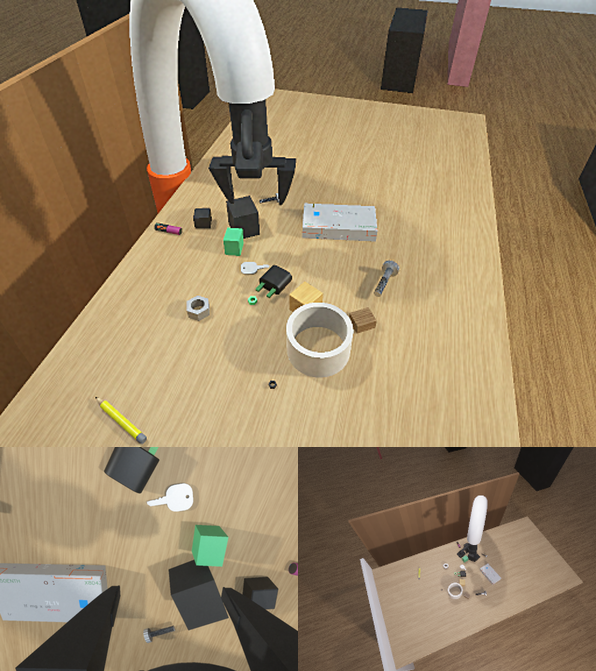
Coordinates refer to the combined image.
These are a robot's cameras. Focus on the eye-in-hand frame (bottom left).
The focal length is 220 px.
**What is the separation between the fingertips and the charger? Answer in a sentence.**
The separation between the fingertips and the charger measures 11.8 cm.

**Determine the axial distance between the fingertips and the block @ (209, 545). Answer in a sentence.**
Moving straight along its axis, the tool tip reaches the level of the block @ (209, 545) after 7.0 cm.

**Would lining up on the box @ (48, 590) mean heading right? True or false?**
false

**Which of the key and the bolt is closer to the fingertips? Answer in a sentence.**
Of the key and the bolt, the fingertips are closer to the key.

